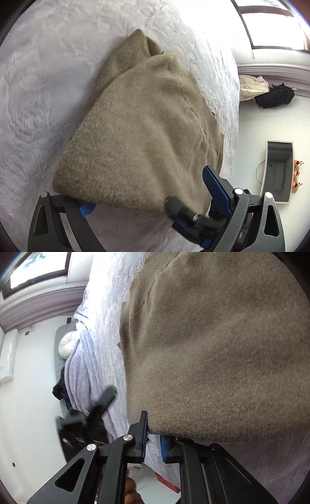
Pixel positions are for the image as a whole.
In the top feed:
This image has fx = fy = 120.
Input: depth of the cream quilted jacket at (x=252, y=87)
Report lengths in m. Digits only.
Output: 1.290
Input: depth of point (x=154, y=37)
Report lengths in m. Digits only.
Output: 0.198
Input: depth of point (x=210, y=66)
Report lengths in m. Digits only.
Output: 0.414
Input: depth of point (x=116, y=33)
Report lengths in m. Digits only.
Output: 0.140
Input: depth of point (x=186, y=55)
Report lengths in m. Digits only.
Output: 0.283
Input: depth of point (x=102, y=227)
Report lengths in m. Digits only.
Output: 0.136
